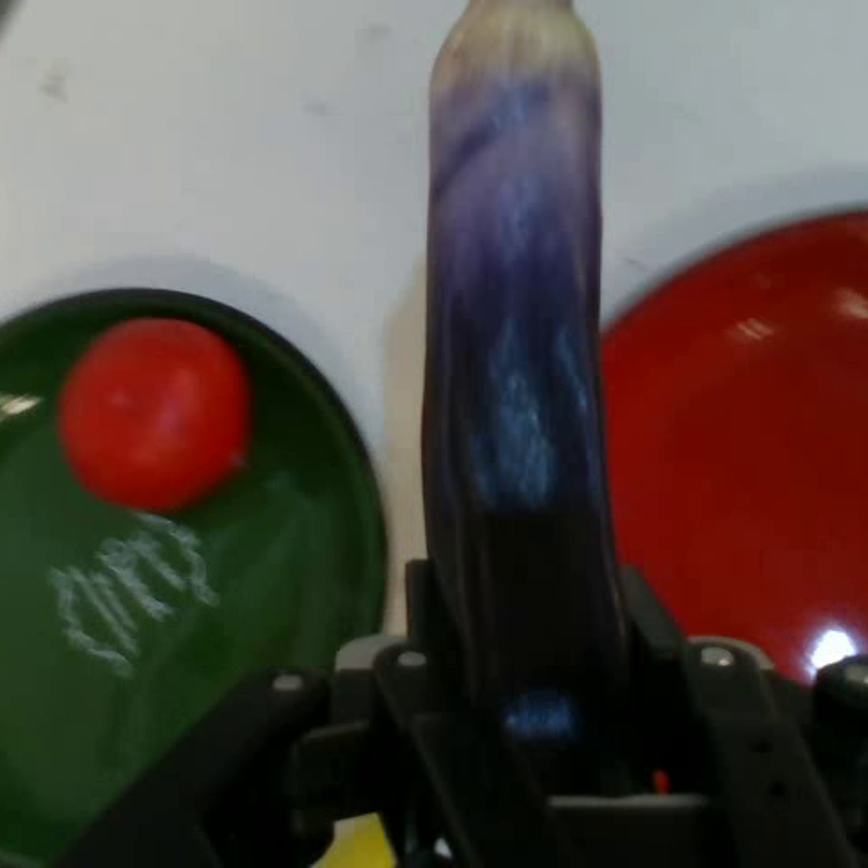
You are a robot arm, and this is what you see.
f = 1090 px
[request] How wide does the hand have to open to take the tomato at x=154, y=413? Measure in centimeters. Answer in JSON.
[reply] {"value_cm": 6.9}
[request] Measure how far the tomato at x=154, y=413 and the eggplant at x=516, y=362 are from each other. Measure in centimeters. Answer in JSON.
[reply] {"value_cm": 25.0}
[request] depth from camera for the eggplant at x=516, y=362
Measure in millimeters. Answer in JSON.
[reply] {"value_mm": 153}
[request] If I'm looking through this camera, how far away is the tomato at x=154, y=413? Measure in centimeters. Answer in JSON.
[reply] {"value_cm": 38.7}
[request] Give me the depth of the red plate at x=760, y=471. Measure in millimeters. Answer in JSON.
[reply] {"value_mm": 389}
